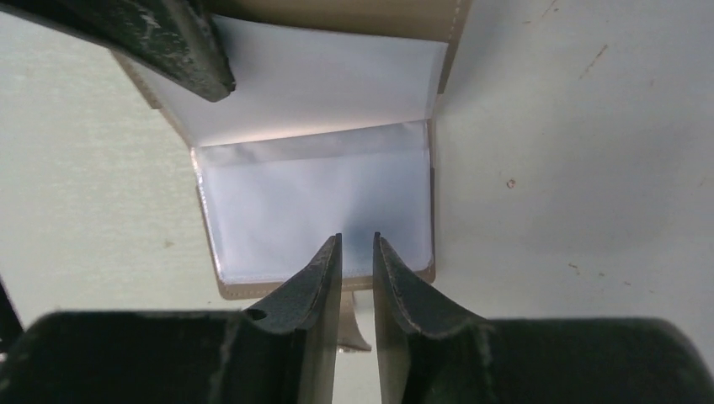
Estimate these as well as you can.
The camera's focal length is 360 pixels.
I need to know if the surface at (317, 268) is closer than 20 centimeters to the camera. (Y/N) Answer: Y.
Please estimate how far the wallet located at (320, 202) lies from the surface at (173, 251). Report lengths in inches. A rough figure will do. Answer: 3 inches.
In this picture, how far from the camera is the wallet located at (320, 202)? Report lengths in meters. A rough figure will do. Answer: 0.15 meters.
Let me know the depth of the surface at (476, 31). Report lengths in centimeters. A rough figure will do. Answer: 14 centimeters.
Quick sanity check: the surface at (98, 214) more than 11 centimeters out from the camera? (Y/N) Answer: Y.
